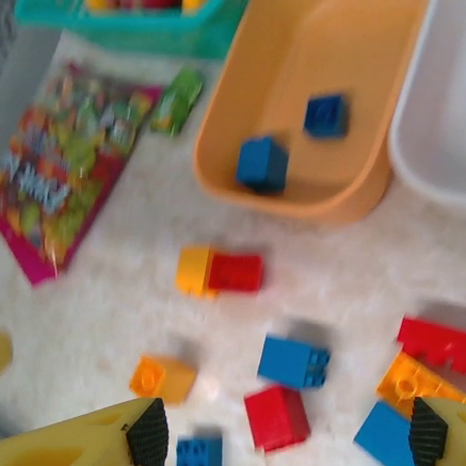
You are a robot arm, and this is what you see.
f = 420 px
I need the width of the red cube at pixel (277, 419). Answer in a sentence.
In reality, the red cube at pixel (277, 419) is 0.041 metres wide.

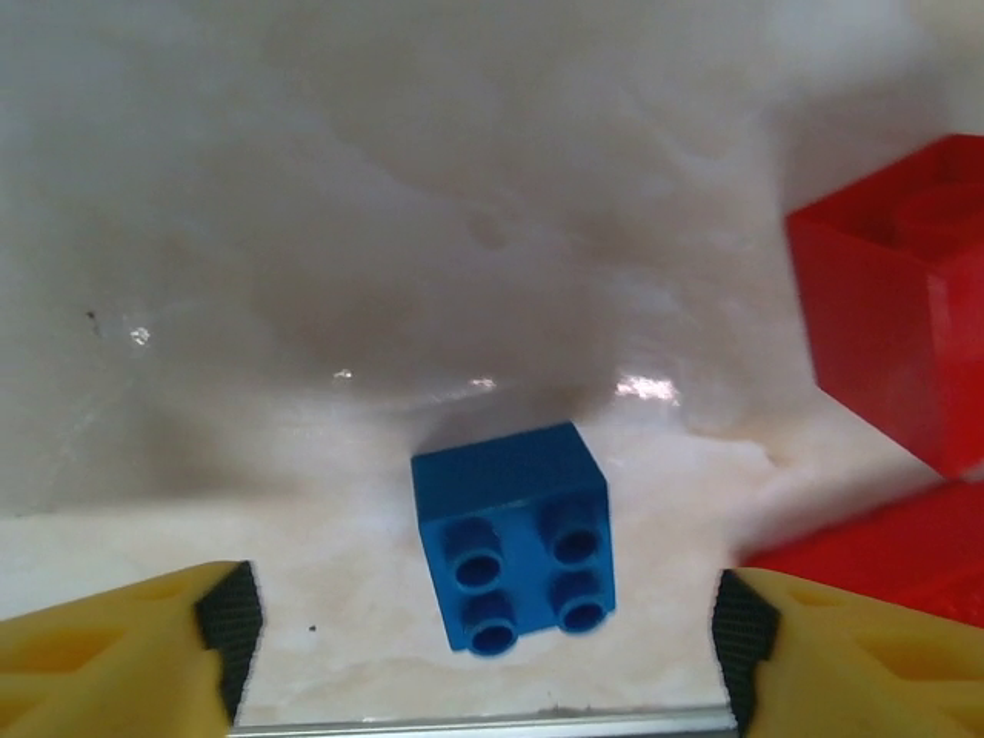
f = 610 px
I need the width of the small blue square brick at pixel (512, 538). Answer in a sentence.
In reality, the small blue square brick at pixel (512, 538) is 0.031 metres wide.

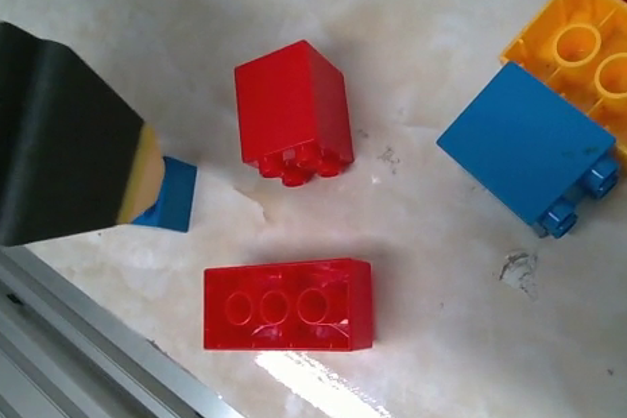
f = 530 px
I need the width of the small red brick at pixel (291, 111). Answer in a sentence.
In reality, the small red brick at pixel (291, 111) is 0.043 metres wide.

